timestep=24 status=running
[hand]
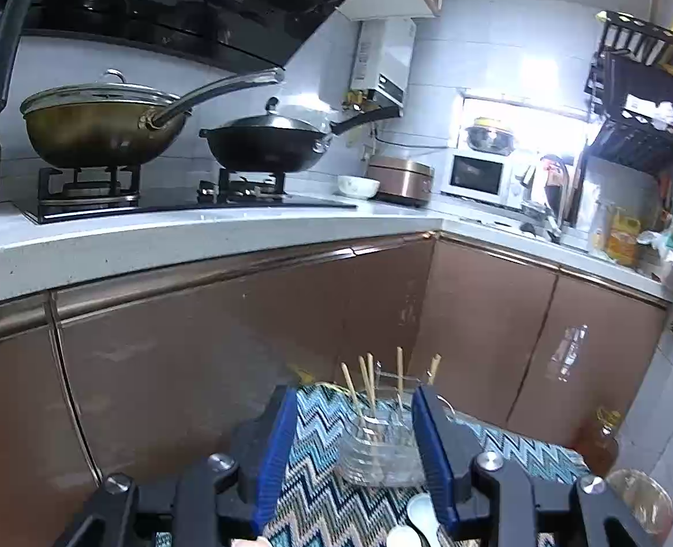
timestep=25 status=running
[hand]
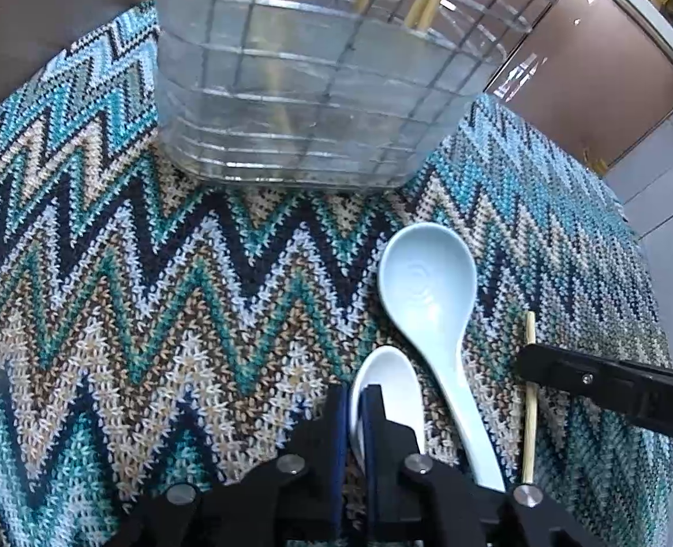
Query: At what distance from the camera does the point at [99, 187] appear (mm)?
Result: 137 millimetres or so.
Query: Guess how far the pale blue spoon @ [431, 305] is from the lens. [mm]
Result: About 150 millimetres from the camera.
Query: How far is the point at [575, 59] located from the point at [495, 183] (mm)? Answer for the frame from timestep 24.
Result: ~849 millimetres
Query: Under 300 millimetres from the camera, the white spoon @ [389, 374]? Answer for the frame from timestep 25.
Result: Yes
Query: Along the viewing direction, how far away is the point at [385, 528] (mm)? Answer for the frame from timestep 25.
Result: I'd estimate 61 millimetres.
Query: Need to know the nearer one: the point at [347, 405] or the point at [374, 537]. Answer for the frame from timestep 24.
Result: The point at [374, 537] is closest.
